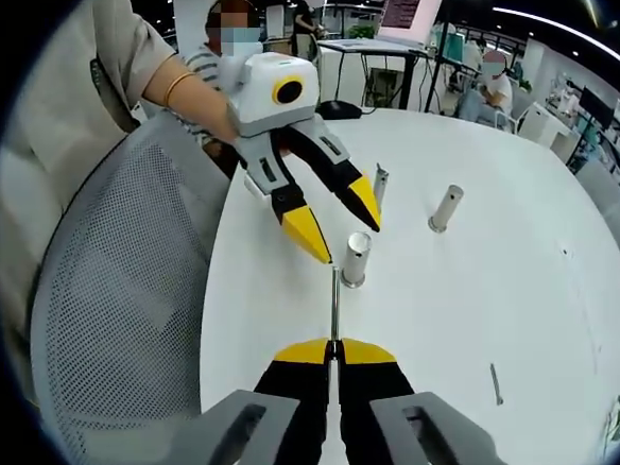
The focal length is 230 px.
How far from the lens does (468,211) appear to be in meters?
0.272

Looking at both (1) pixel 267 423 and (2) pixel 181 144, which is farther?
(2) pixel 181 144

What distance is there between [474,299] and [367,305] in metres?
0.127

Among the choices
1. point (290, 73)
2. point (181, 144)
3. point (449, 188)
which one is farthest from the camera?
point (181, 144)

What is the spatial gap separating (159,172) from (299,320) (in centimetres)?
23.8

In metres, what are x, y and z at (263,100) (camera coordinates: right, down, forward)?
(-0.037, -0.102, 0.149)

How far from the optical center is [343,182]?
0.608 ft

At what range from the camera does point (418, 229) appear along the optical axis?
0.843 feet

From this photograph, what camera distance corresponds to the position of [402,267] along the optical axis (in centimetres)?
22.7

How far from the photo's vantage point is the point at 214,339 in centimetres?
19.0

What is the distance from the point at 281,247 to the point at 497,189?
1.299 feet

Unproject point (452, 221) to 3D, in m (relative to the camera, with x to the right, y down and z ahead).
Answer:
(0.195, -0.017, 0.263)

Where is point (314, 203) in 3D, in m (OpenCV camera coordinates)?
(0.006, -0.038, 0.292)

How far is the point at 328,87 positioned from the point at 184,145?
2.073 metres

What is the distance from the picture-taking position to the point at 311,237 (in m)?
0.164

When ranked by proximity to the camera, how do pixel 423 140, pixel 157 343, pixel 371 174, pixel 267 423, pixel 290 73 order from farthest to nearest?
1. pixel 423 140
2. pixel 371 174
3. pixel 157 343
4. pixel 290 73
5. pixel 267 423

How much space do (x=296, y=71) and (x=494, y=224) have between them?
1.082ft

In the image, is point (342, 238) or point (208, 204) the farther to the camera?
point (208, 204)

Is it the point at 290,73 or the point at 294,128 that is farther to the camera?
the point at 294,128

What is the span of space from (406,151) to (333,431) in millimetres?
429

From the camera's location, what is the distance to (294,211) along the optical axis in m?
0.167

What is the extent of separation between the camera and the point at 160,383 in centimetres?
14.9

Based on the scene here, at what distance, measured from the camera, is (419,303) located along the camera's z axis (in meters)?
0.199
